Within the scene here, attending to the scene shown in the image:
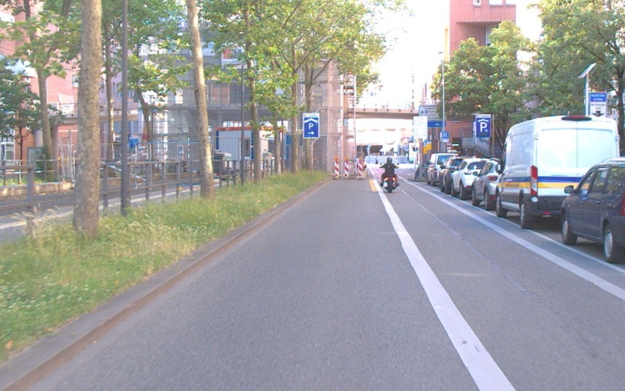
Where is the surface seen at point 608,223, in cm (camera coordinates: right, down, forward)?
(475, 43, 1348)

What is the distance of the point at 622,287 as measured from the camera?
1024cm

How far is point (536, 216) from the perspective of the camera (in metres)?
19.3

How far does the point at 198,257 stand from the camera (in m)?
11.7

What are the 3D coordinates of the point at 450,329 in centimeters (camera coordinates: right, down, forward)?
(123, 114, 755)

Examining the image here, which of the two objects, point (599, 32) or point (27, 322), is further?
point (599, 32)

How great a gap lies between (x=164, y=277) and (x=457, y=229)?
9.84 m

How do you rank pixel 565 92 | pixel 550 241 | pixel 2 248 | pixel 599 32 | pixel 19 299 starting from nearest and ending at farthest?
pixel 19 299 → pixel 2 248 → pixel 550 241 → pixel 599 32 → pixel 565 92

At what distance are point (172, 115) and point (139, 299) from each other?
216 feet

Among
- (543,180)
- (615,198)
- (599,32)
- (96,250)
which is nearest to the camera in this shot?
(96,250)

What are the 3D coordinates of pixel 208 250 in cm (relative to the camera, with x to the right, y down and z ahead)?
(-157, 79, 1266)

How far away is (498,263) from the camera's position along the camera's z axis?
492 inches

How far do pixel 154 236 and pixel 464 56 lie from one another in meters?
49.7

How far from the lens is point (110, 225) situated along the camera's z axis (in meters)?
13.5

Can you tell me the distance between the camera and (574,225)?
15.8 m

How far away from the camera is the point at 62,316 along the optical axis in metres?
7.25

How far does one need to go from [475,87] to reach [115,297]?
171ft

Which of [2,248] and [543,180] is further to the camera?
[543,180]

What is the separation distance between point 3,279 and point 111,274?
1343 mm

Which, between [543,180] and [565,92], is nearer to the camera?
[543,180]

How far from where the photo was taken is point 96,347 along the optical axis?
669 cm

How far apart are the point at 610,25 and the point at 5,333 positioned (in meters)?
30.2

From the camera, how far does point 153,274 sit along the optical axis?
998 centimetres
